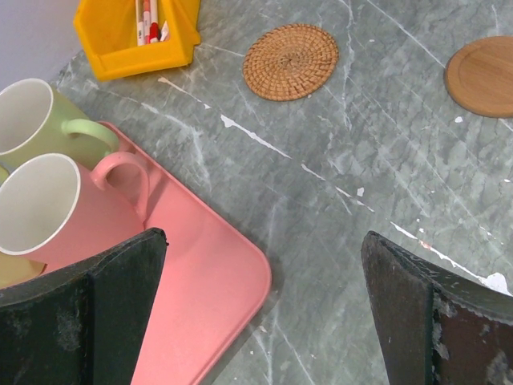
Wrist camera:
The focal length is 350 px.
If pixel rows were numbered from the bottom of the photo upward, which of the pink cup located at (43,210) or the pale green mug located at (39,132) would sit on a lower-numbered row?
the pink cup
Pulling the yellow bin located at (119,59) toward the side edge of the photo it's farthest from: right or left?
right
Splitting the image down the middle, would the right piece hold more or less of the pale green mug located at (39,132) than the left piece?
less
